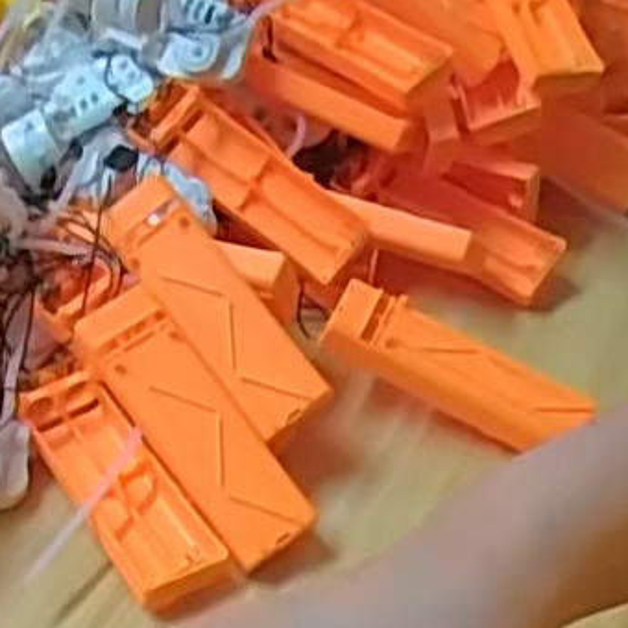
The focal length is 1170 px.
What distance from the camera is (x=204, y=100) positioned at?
49.9 centimetres

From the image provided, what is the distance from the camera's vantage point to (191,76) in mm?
498

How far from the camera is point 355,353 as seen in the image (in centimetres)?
44.8

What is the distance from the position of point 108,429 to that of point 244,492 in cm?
6.9

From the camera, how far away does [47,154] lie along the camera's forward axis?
0.49m

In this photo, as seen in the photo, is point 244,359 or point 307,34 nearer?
point 244,359

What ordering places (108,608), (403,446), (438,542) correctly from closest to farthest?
(438,542) < (108,608) < (403,446)

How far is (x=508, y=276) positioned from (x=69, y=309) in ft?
0.65

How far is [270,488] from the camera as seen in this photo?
1.345 ft

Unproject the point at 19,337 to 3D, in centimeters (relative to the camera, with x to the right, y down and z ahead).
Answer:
(-11.5, 0.9, 45.5)

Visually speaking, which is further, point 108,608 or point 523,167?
point 523,167

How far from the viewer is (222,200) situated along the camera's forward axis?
0.49 m

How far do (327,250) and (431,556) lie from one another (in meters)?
0.24

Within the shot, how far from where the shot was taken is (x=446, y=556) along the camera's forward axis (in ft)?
0.84

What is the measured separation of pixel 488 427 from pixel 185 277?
12.9 cm

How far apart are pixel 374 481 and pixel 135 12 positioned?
22.4cm

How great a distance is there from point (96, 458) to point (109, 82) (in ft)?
0.57

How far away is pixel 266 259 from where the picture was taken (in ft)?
1.48

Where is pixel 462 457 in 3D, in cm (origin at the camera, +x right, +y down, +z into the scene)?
(5.8, 5.5, 45.3)

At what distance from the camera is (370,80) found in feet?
1.65

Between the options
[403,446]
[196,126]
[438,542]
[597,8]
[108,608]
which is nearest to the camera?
[438,542]

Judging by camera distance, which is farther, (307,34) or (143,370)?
(307,34)

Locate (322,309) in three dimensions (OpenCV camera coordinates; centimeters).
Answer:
(0.3, -0.2, 49.1)
